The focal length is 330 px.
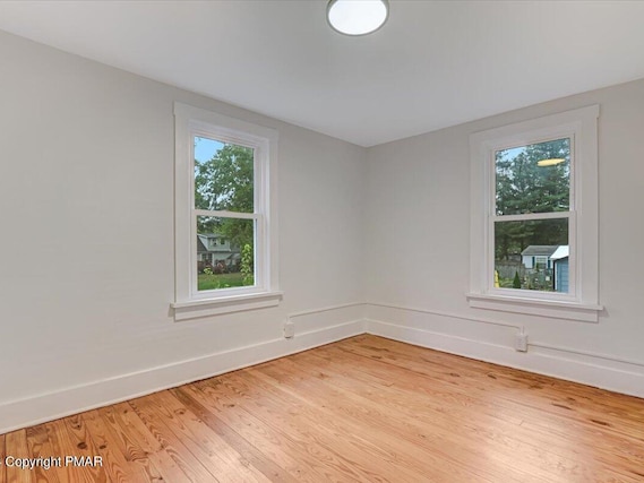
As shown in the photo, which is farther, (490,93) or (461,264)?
(461,264)

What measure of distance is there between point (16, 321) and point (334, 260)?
2.85m

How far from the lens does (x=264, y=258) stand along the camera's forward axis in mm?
3390

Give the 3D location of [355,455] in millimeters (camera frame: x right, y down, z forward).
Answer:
(182, 1148, 1800)

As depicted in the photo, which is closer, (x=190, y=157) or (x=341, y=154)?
(x=190, y=157)

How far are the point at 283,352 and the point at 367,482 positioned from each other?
6.33 ft

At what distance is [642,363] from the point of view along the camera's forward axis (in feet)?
8.22

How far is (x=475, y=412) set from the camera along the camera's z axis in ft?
7.44

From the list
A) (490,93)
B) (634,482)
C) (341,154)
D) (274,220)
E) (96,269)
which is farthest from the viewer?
(341,154)

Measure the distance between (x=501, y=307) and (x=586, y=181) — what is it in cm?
129

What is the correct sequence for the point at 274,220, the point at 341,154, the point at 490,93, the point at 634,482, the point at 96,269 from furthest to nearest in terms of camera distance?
the point at 341,154 > the point at 274,220 > the point at 490,93 > the point at 96,269 > the point at 634,482

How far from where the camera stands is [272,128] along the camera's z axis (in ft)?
11.1

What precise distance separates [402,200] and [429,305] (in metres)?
1.27

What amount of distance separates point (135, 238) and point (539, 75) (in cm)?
325

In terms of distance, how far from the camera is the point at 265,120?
332 cm

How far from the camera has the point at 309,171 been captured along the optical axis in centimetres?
375

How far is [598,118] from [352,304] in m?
2.99

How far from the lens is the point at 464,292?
3472 millimetres

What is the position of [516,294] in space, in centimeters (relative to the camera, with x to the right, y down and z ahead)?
(186, 51, 321)

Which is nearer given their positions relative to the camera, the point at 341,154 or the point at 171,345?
the point at 171,345

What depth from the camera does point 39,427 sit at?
2.05m

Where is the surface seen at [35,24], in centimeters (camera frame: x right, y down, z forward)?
(-168, -128, 196)

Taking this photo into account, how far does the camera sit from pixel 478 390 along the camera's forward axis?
2.61 metres
